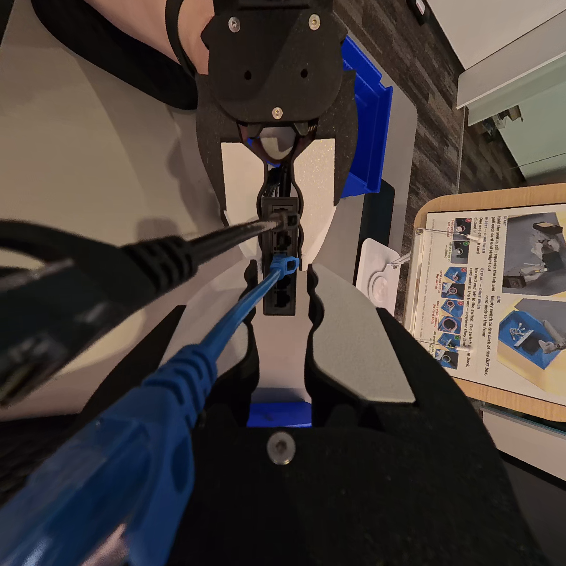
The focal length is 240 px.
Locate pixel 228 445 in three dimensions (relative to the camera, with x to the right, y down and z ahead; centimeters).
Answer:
(-1.1, 3.3, 4.9)

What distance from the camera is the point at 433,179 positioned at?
7.584ft

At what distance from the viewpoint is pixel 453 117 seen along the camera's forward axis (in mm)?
2592

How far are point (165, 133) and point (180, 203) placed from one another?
93 mm

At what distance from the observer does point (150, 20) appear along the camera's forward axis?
0.684 feet

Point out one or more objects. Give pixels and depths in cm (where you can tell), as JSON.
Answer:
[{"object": "black cord", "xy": [239, 232]}, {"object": "blue cord", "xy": [243, 308]}, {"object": "black switch", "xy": [287, 310], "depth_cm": 17.4}]

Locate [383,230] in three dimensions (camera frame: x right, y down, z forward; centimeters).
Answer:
(25.7, -13.3, 60.9)

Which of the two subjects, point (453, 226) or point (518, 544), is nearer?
point (518, 544)

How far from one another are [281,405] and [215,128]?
0.413m

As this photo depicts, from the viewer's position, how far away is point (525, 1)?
2008 millimetres

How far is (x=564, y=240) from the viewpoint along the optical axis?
0.342m

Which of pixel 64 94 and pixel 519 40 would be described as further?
pixel 519 40

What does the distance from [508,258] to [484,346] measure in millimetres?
143

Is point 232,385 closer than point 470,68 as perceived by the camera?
Yes

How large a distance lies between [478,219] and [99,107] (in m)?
0.574

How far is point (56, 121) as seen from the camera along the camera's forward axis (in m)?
0.264

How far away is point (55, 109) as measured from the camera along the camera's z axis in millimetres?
263

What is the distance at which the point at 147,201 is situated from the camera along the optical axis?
0.313 metres
